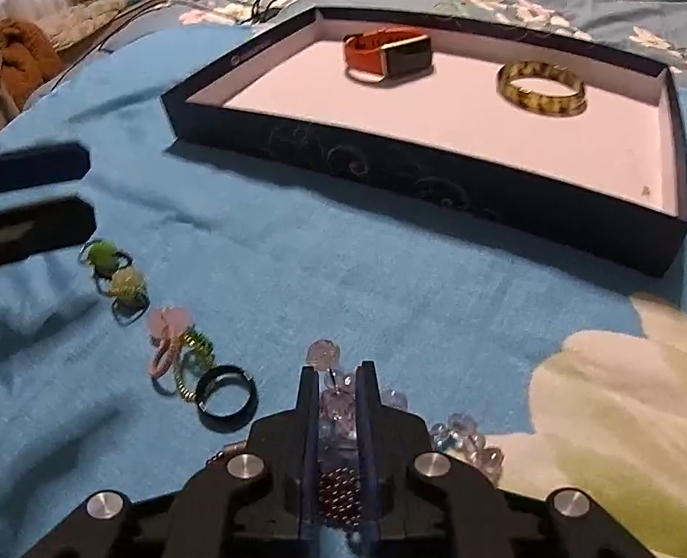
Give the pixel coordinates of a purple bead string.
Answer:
[342, 488]

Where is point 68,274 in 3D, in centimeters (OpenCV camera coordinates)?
(-14.3, -0.1, 20.6)

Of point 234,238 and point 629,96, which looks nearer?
point 234,238

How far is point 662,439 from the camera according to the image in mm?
117

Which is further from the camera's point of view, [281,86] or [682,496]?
[281,86]

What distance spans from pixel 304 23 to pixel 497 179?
0.269 m

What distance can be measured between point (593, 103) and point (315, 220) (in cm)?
20.5

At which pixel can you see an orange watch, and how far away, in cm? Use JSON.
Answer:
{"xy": [390, 54], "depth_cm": 27.8}

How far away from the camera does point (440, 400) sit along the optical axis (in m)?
0.143

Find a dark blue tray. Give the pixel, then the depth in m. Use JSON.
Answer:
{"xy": [405, 179], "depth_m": 0.203}

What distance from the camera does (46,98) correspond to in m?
0.396

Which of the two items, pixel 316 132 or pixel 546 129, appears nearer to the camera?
pixel 316 132

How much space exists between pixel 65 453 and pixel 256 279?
0.108 metres

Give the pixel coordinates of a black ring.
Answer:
(225, 396)

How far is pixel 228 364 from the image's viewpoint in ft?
0.522

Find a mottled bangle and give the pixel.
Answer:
[544,90]

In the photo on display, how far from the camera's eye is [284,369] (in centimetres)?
15.8

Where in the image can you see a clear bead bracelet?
[338,407]

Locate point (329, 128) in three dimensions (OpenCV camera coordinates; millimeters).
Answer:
(-6, -70, 204)

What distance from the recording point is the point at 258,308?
178mm

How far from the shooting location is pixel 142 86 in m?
0.342

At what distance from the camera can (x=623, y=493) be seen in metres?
0.109

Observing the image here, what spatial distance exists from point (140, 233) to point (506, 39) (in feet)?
0.931
